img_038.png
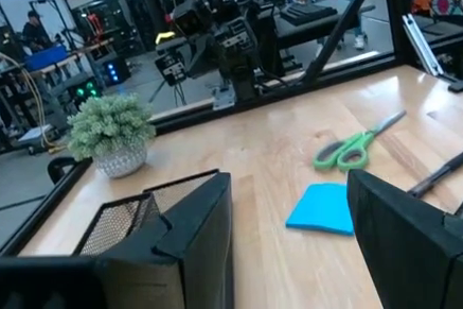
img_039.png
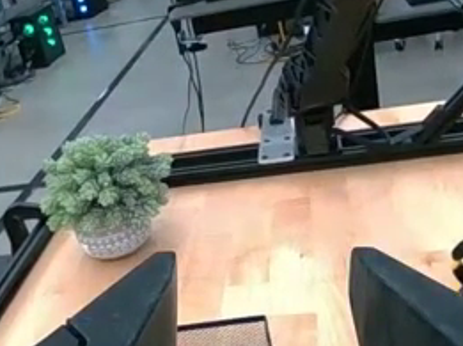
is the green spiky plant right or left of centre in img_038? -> left
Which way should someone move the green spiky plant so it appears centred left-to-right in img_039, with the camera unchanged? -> right
